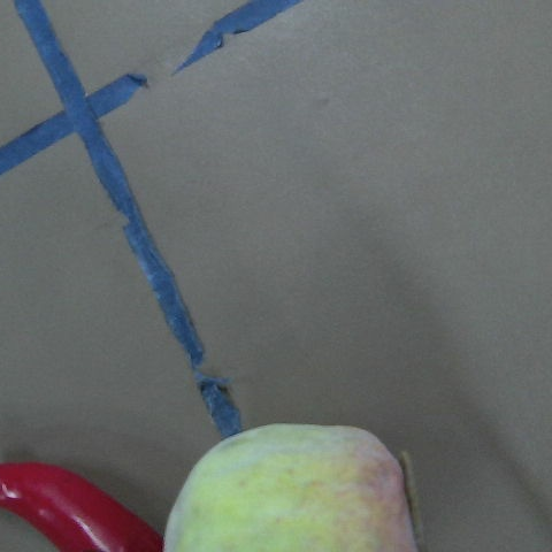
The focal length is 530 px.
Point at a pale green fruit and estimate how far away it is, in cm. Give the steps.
Position in the image: (281, 488)
Opposite edges: (183, 488), (403, 488)
Size in the image = 403 - 183 = 220 px
Physical size ≈ 5.3 cm
Distance from the camera = focal length × physical size / size in the image = 530 × 5.3 / 220 = 12.8 cm
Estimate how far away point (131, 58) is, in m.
0.201
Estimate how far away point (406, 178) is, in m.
0.181
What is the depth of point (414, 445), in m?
0.174
